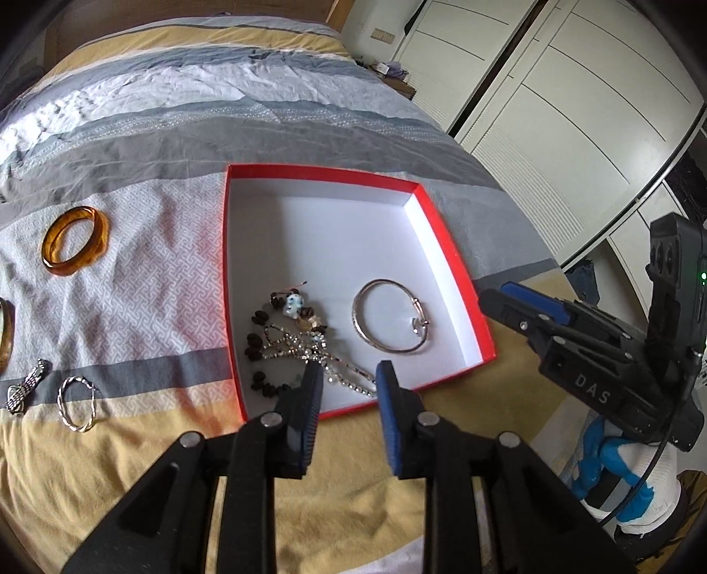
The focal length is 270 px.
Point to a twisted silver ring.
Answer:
(77,403)

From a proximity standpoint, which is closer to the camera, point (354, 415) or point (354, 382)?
point (354, 415)

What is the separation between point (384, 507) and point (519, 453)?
0.466 ft

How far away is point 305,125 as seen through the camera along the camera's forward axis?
35.3 centimetres

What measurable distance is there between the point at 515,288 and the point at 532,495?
0.162 metres

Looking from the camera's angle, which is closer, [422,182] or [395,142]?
[422,182]

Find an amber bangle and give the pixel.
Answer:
(75, 247)

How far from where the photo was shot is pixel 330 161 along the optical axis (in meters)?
0.308

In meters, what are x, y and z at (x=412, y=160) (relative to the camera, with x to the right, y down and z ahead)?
(0.104, -0.226, 0.398)

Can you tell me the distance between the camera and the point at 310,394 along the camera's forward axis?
92 mm

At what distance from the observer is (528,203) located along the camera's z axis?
98.8 cm

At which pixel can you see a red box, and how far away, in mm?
[455, 261], 247 mm

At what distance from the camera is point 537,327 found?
0.395ft

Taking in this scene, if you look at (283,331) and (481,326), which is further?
(481,326)

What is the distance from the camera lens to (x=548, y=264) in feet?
1.391

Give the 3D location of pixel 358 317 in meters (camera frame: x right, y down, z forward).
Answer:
(0.007, 0.016, 0.218)

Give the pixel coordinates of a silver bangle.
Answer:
(391, 321)

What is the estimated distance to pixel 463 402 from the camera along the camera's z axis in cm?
20.0

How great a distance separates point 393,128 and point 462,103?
1084mm

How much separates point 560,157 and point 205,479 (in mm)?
1352

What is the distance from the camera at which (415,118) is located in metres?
0.572
